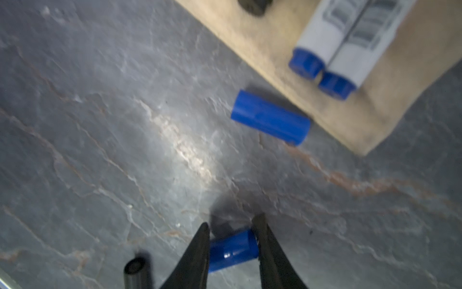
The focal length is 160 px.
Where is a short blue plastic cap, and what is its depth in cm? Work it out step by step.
Pixel: (307, 64)
Edges: (293, 55), (319, 72)
Size in the image = √((319 − 293)² + (72 − 55)²) = 31 px
Real size ≈ 1.2 cm
Distance from the camera = focal length × real size / size in the image = 160 × 1.2 / 31 = 6.2 cm
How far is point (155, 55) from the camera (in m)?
0.083
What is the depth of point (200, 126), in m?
0.088
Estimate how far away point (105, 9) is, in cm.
8.2
